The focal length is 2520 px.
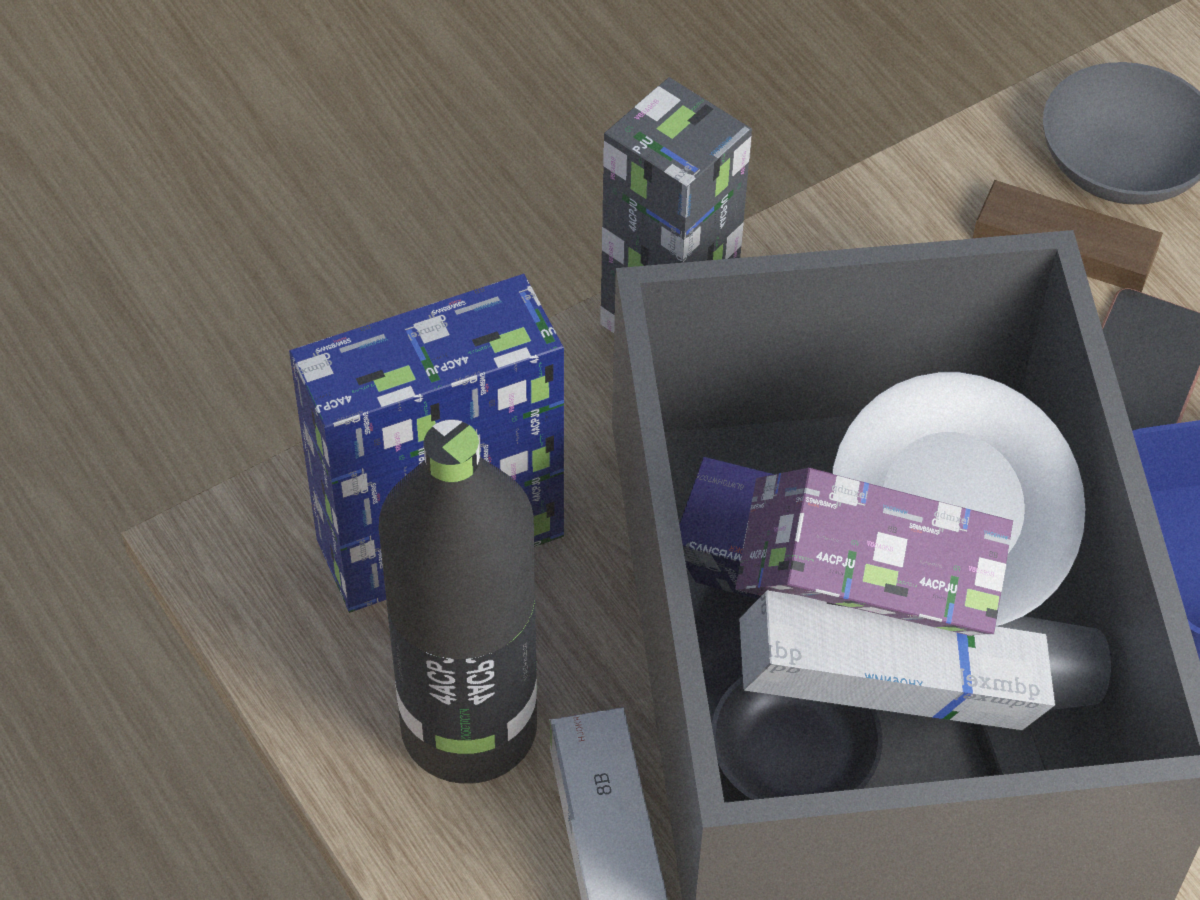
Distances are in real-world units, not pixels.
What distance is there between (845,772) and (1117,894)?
18.3 cm

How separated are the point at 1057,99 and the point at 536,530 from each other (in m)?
0.54

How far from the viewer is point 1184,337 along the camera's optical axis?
1.79 metres

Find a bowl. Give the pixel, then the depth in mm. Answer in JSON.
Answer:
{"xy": [794, 744], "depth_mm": 1603}

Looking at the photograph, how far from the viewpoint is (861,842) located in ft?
4.68

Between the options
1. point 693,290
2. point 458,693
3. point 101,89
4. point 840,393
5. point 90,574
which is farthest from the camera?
point 101,89

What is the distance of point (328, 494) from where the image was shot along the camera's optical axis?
1.57 metres

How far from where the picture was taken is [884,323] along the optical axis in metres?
1.68

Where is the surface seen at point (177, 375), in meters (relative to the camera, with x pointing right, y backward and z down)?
(-0.480, -2.863, -0.085)

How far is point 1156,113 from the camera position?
1911 mm

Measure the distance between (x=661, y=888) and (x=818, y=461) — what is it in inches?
14.16

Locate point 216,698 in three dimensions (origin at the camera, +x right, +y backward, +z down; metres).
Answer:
(-0.399, -2.622, 0.259)

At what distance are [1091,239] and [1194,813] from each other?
0.52 meters

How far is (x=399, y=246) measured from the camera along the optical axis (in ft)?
9.77

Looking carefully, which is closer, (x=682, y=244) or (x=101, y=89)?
(x=682, y=244)

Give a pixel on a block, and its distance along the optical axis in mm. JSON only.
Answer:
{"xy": [1095, 232], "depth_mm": 1830}

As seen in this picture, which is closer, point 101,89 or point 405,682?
point 405,682

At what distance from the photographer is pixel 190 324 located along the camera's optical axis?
2906 millimetres

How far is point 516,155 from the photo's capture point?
3.06 meters
